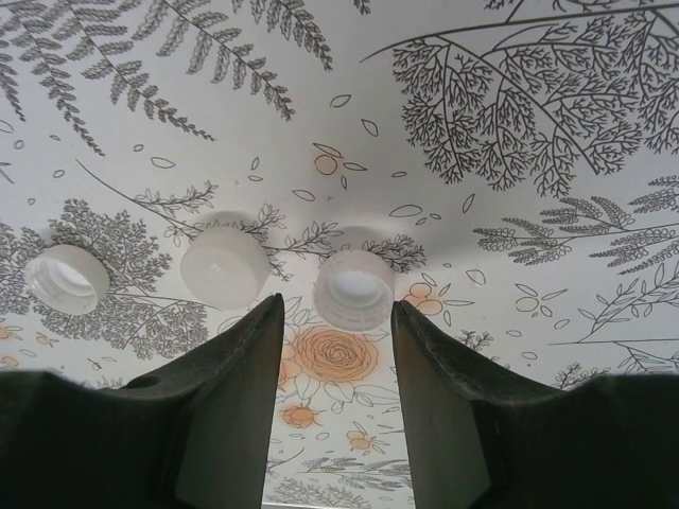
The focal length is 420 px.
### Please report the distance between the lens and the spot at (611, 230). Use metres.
Around 0.139 metres

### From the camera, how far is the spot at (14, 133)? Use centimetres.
Around 14.8 centimetres

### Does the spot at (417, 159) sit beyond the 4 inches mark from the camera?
Yes

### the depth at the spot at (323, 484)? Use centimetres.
Around 26.3 centimetres

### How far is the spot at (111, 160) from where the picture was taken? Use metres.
Around 0.149 metres

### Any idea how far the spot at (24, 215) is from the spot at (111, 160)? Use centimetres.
Around 5.4 centimetres

